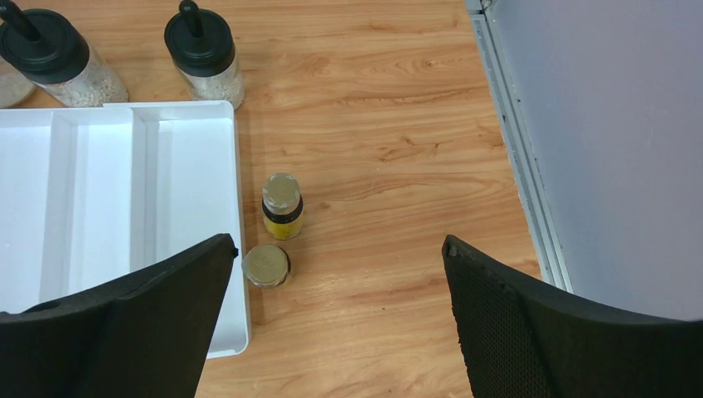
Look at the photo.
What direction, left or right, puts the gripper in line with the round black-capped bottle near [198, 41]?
Left, judging by the image.

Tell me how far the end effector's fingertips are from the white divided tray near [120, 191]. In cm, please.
The gap is 34.9 centimetres.

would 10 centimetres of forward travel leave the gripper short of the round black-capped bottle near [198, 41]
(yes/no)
yes

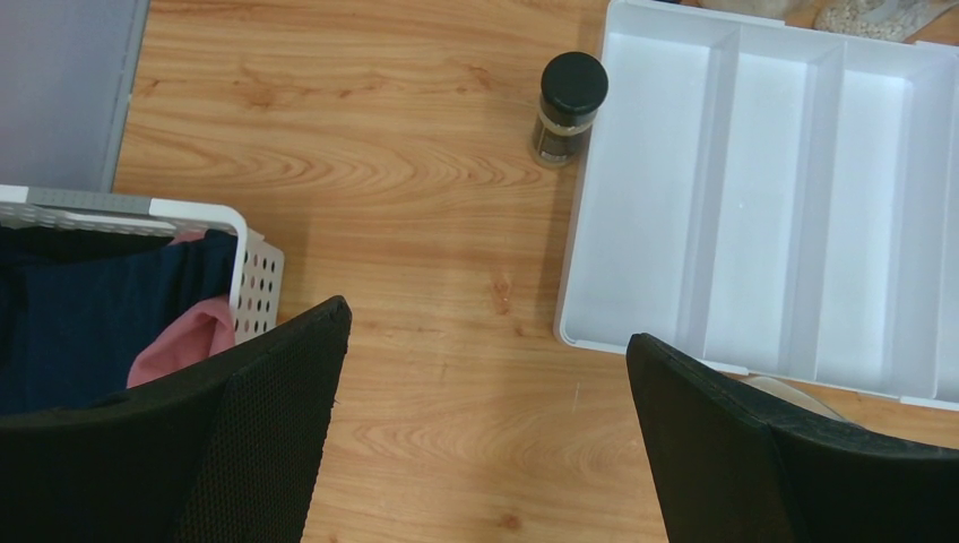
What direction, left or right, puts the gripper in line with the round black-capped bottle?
Right, judging by the image.

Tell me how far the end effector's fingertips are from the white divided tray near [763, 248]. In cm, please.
The gap is 32.4 centimetres.

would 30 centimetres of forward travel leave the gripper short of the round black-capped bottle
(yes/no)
no

